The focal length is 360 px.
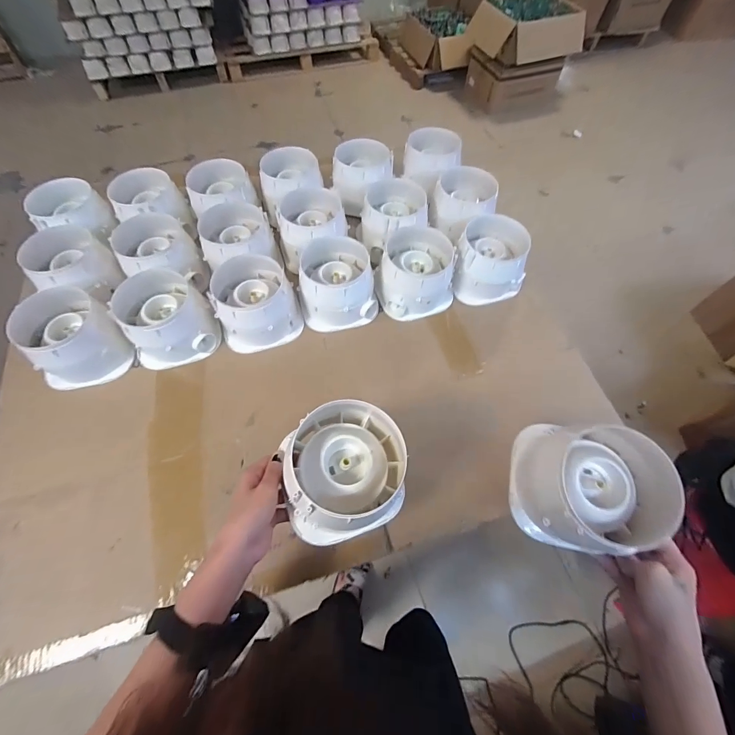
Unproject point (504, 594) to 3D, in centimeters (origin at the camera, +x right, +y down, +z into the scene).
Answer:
(47.0, 77.9, 123.0)

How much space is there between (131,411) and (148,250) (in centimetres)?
29.5

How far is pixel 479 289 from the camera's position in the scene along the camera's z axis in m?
0.651

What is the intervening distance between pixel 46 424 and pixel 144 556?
10.24 inches

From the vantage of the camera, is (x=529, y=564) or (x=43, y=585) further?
(x=529, y=564)

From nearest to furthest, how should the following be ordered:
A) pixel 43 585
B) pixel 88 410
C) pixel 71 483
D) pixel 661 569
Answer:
pixel 661 569, pixel 43 585, pixel 71 483, pixel 88 410

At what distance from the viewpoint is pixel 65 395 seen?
572 millimetres

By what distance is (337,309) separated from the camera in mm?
600

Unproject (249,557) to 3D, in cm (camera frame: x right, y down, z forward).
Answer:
(-11.4, 18.3, 34.6)

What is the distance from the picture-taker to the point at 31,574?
451 mm

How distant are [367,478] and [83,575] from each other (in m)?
0.405

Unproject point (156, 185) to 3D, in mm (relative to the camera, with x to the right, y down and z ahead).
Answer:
(-411, -354, 695)

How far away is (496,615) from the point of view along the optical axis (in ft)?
3.971

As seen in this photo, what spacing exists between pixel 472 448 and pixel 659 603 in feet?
0.902

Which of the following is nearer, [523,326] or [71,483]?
[71,483]

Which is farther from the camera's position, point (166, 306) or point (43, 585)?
point (166, 306)

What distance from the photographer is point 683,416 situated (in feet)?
4.905

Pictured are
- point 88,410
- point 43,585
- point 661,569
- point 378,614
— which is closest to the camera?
point 661,569

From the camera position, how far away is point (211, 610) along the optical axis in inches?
12.49

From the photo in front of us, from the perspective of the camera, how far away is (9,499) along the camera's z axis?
49.7cm

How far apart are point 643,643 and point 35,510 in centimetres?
74.2

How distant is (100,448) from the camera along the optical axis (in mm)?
530

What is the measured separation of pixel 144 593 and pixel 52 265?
1.826 feet
